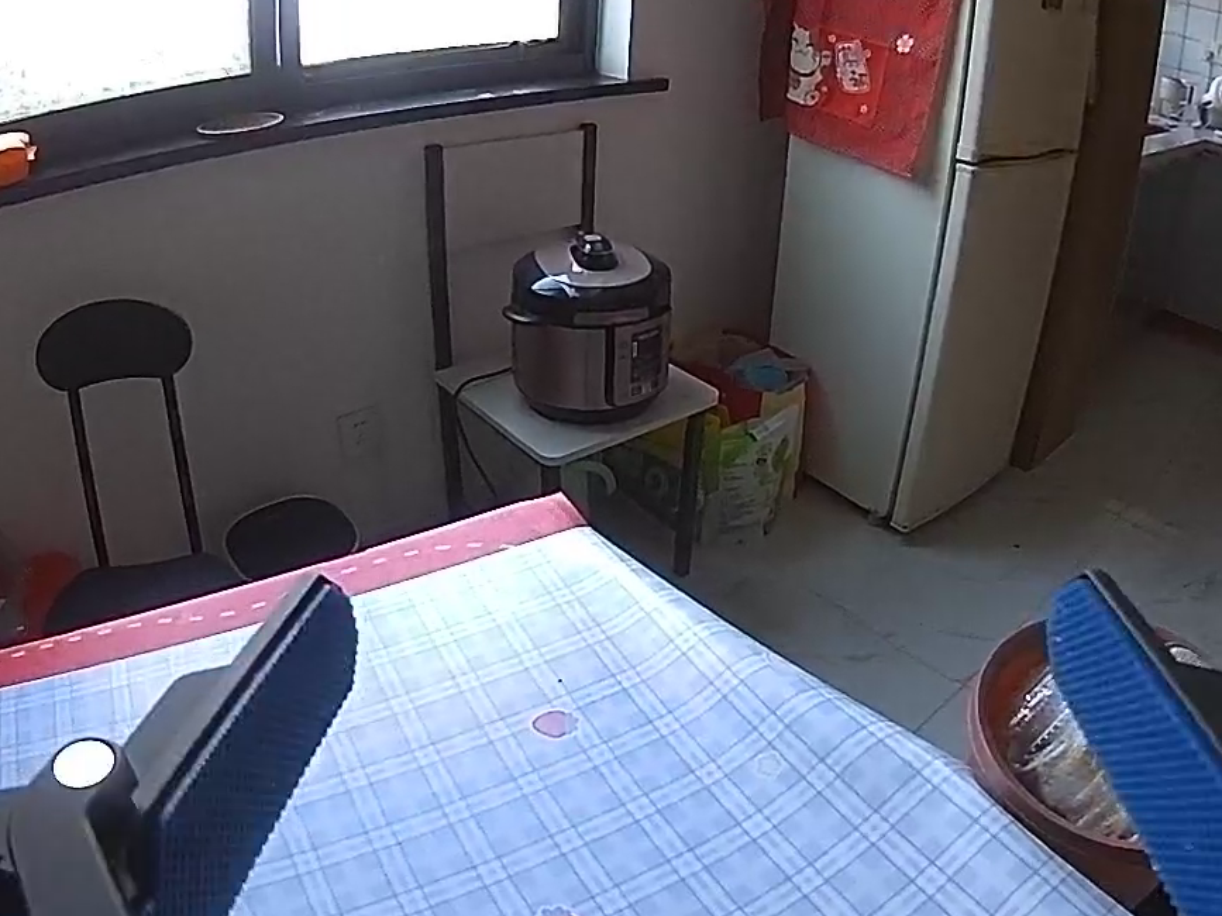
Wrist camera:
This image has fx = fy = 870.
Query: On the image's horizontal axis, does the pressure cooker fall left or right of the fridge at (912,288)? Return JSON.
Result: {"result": "left"}
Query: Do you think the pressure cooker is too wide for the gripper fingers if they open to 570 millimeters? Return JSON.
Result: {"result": false}
